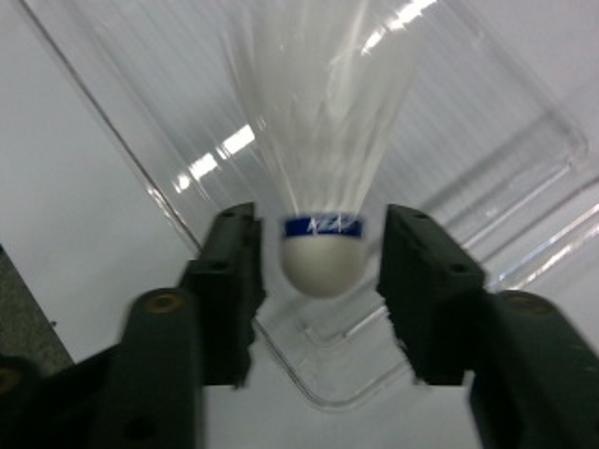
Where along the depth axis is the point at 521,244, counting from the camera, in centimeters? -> approx. 18.1 cm
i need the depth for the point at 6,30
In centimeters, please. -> approx. 20.0 cm
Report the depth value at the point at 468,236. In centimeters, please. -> approx. 18.1 cm
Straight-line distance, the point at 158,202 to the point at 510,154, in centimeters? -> approx. 16.2 cm
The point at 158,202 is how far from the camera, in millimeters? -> approx. 190 mm
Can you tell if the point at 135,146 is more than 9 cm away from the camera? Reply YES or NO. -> YES
